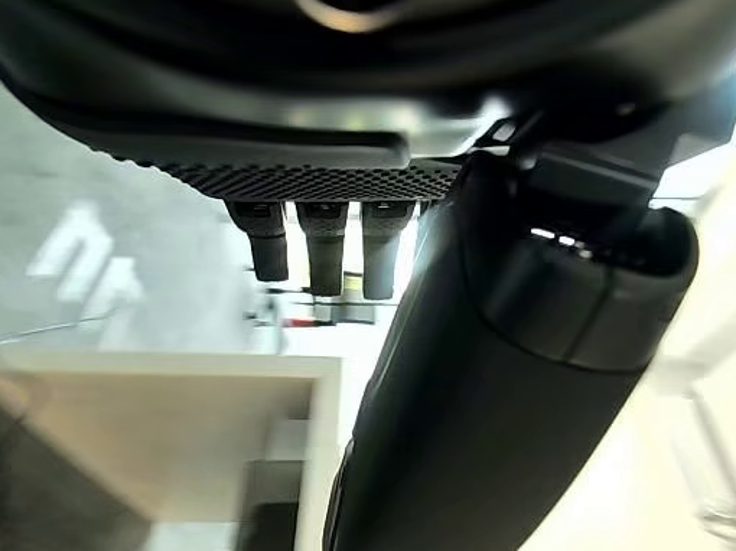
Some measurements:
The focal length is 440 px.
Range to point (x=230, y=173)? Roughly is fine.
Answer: 80 millimetres
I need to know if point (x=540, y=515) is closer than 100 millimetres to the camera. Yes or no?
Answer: yes
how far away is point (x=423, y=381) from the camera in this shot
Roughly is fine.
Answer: 66 millimetres
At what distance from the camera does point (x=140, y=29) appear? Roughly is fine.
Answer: 47 millimetres
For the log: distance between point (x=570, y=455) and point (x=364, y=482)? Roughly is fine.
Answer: 36 millimetres
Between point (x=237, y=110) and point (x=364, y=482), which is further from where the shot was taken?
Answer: point (x=364, y=482)
